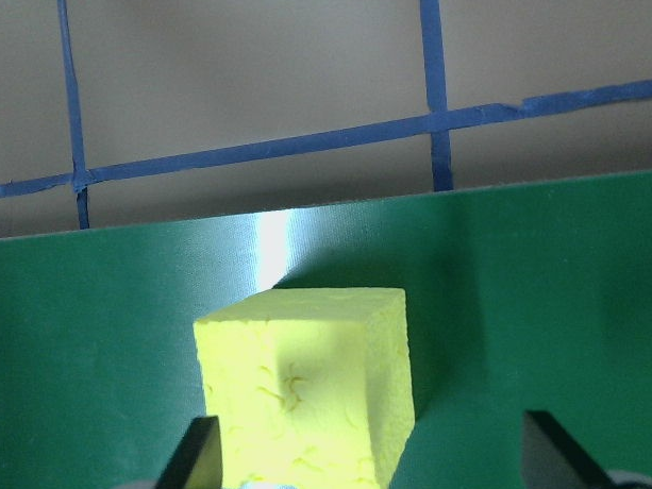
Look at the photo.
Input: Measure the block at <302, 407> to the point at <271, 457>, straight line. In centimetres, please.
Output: 2.2
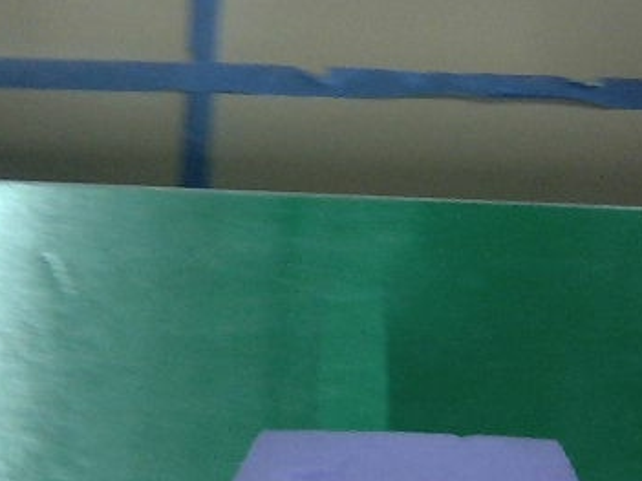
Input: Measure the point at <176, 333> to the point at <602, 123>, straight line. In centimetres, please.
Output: 17.3
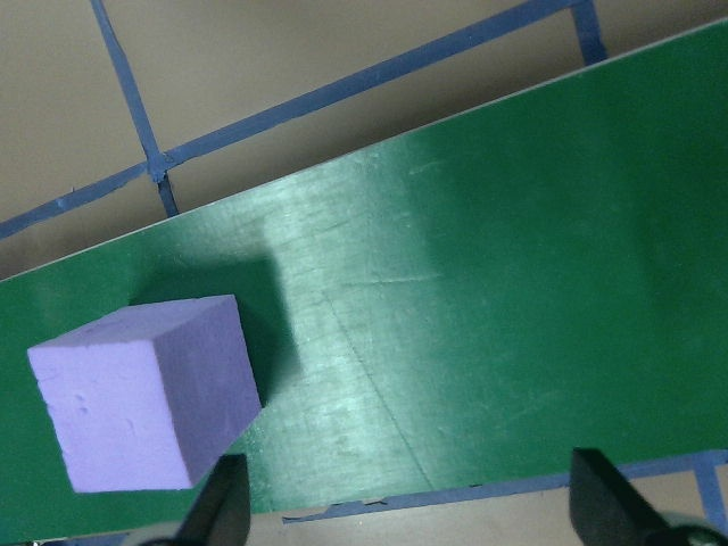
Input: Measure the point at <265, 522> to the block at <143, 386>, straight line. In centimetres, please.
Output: 21.0
